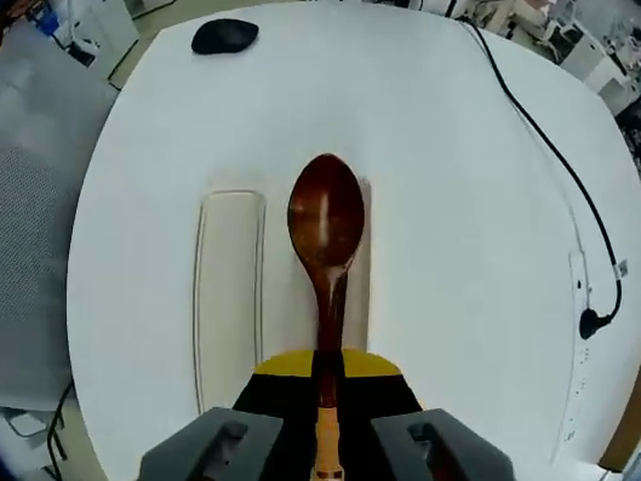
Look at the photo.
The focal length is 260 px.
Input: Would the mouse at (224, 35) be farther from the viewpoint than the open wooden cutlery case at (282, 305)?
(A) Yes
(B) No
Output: A
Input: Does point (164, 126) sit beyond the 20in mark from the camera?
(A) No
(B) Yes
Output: A
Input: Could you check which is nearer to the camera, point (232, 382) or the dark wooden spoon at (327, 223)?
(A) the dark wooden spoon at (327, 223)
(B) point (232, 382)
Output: A
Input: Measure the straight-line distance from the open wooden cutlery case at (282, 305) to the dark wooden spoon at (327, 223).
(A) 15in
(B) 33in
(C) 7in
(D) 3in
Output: D
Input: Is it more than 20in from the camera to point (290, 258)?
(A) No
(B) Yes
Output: A
